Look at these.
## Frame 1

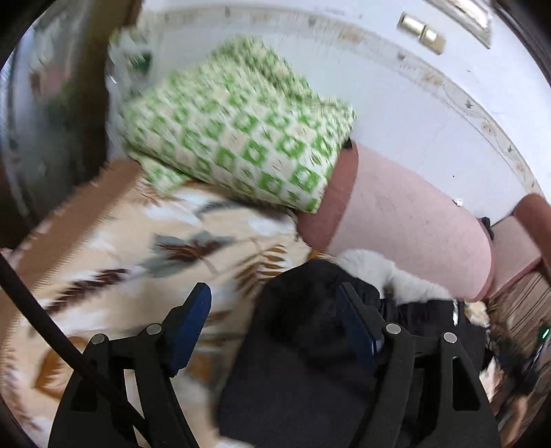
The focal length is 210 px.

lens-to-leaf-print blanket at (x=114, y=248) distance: 31.2 centimetres.
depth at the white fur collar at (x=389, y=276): 36.1 centimetres.
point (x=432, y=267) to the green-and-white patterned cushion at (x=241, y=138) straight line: 57.6 centimetres.
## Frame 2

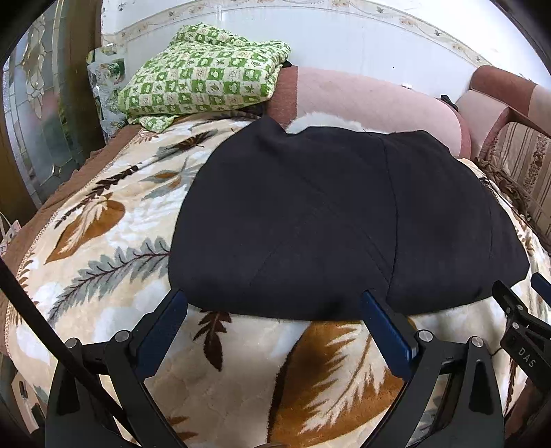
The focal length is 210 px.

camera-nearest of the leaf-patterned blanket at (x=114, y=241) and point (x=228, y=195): Point (x=228, y=195).
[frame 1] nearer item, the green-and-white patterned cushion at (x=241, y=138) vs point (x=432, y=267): The green-and-white patterned cushion at (x=241, y=138).
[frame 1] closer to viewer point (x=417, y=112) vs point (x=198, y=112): Point (x=198, y=112).
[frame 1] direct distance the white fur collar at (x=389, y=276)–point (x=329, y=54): 64.8 centimetres.
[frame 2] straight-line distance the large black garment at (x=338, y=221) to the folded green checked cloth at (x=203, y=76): 54.3 centimetres.
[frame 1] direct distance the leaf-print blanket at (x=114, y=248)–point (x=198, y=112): 31.1 centimetres.
